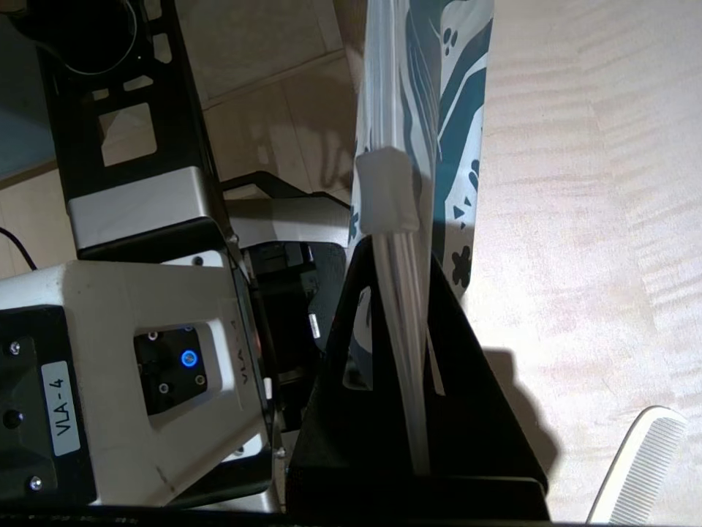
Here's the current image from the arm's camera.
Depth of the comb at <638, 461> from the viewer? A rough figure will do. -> 25 cm.
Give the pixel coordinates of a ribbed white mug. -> Ribbed white mug not visible.
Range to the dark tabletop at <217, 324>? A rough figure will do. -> Can't see any dark tabletop.
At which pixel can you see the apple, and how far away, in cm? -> Apple not visible.
